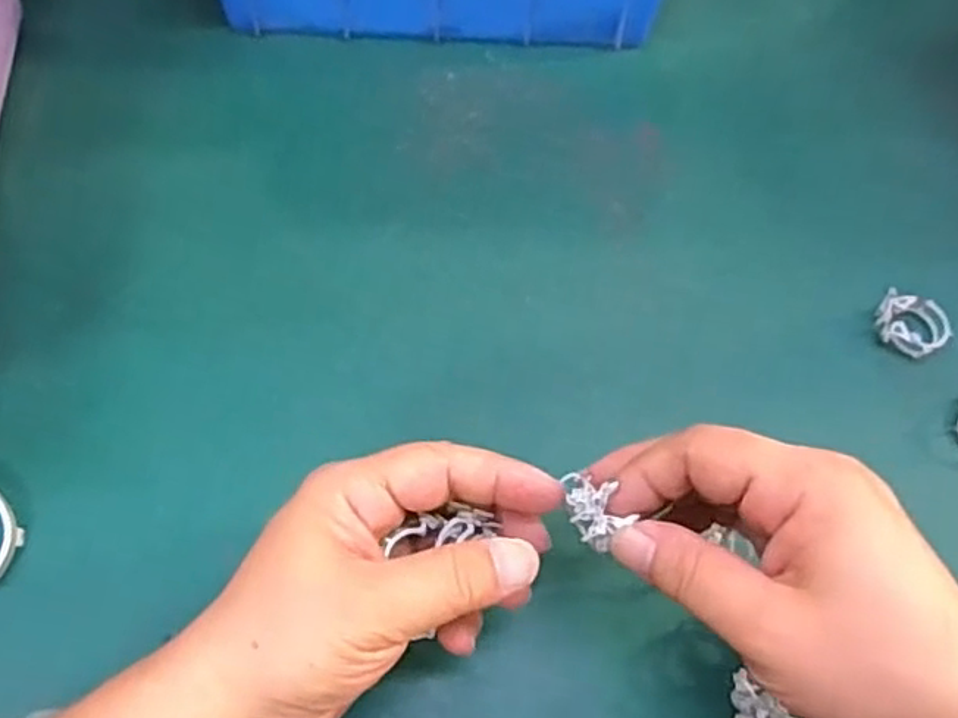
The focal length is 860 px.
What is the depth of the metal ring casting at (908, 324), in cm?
38.1
